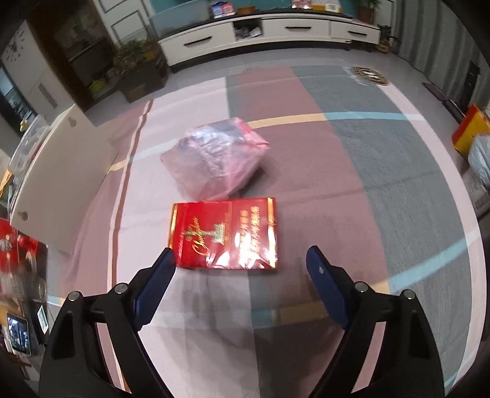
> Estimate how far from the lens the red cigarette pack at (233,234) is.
Around 13.9 centimeters.
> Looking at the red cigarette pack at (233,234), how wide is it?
I'd put it at 5.3 centimeters.
